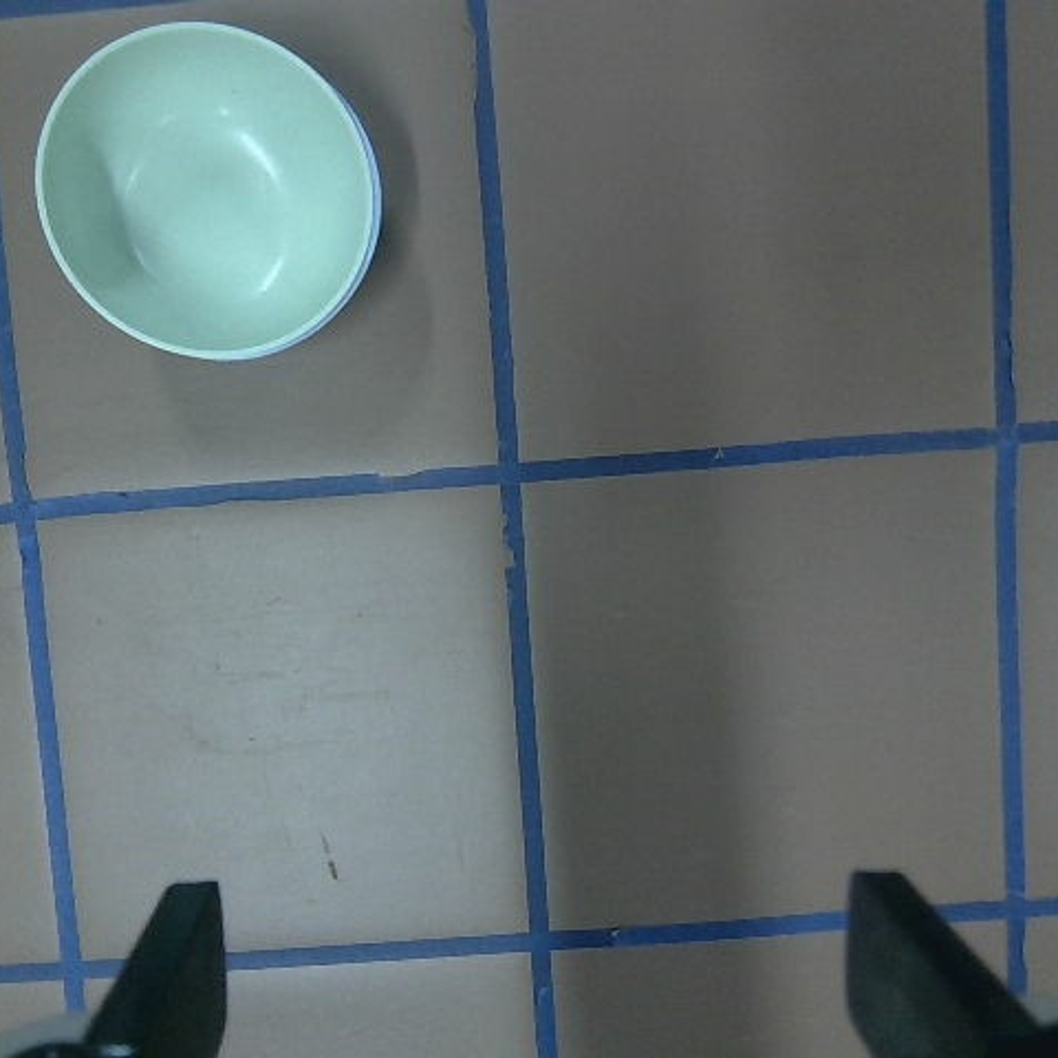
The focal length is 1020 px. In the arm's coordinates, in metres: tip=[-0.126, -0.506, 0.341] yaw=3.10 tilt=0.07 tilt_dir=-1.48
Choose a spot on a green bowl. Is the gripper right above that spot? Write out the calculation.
Green bowl: pixel (206, 166)
Spot straight below the gripper: (487, 621)
Gap right in the image ≈ -0.128 m
Gap up in the image ≈ 0.219 m
Image right, in the arm's axes = (cos(yaw), sin(yaw)) = (cos(3.10), sin(3.10)) = (-0.999, 0.042)
Image up, in the arm's axes = (-sin(yaw), cos(yaw)) = (-0.042, -0.999)
Move = gap right × image right + gap up × image up = -0.128 × (-0.999, 0.042) + 0.219 × (-0.042, -0.999) = (0.119, -0.224) m
New position = tip + move = (-0.126, -0.506) + (0.119, -0.224) = (-0.007, -0.730) m
Length of the move = √(0.119² + (-0.224)²) = 0.254 m
Lined up (within 0.02 m)? 0.254 ≥ 0.02, so no
